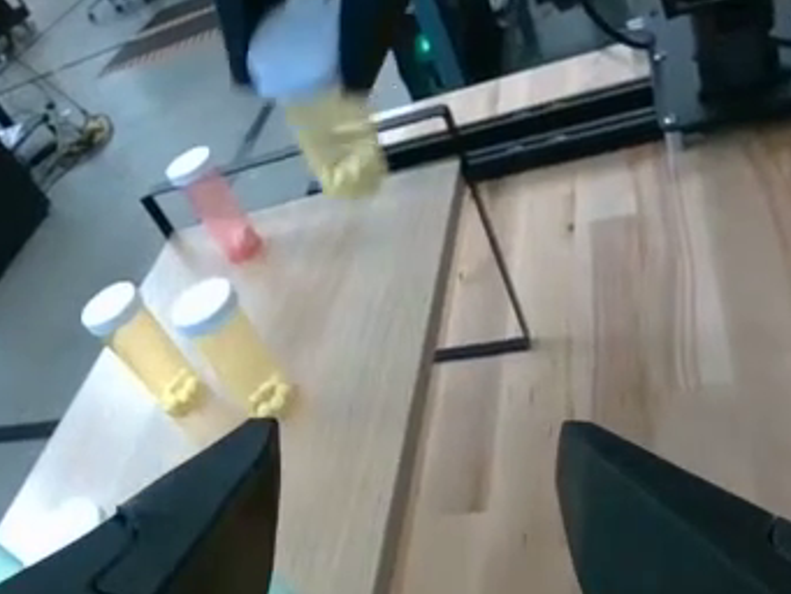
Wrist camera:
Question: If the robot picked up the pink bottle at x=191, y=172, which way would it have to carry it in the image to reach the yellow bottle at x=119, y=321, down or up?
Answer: Down

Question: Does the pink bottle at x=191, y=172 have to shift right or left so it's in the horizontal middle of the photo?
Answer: Right

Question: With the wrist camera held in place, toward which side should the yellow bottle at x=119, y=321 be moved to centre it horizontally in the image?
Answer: Right

